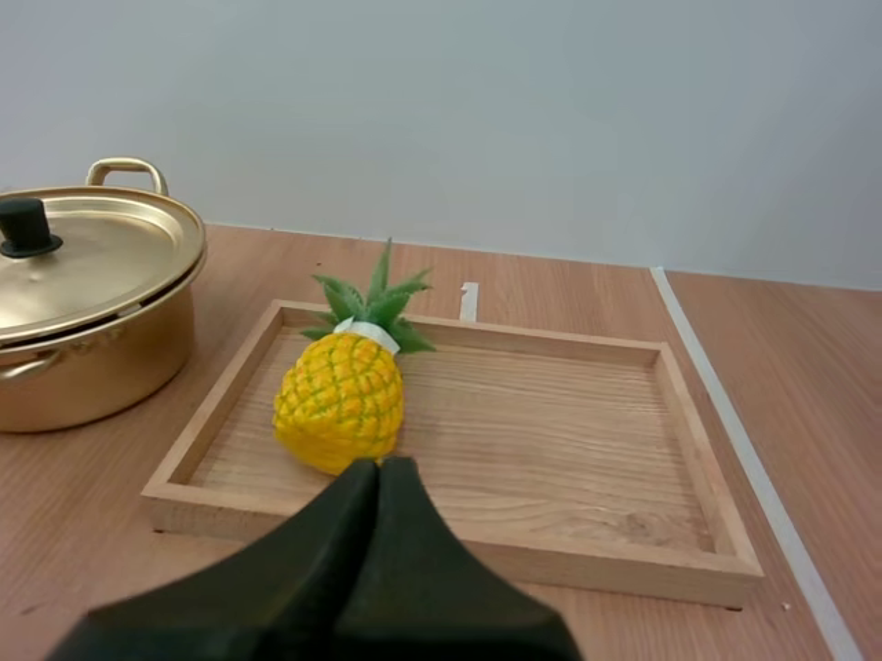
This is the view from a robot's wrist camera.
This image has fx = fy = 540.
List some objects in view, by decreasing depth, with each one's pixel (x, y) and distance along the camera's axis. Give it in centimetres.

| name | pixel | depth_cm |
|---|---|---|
| wooden tray | [579, 462] | 28.0 |
| gold metal pot | [97, 305] | 24.9 |
| yellow toy pineapple | [342, 401] | 22.7 |

